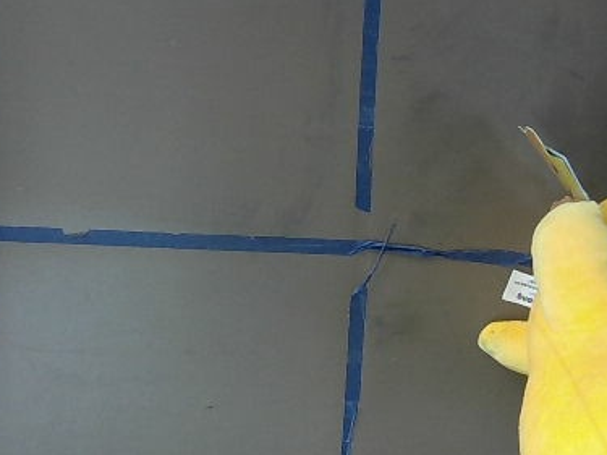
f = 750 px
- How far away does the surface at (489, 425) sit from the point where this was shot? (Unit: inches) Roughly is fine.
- 19 inches.
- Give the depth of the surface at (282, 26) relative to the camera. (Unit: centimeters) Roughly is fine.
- 47 centimeters.
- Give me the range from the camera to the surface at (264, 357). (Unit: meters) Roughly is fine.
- 0.48 meters.
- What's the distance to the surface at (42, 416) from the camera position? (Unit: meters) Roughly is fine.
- 0.49 meters.
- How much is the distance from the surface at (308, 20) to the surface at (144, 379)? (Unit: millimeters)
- 251 millimeters.
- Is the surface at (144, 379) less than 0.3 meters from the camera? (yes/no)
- No.
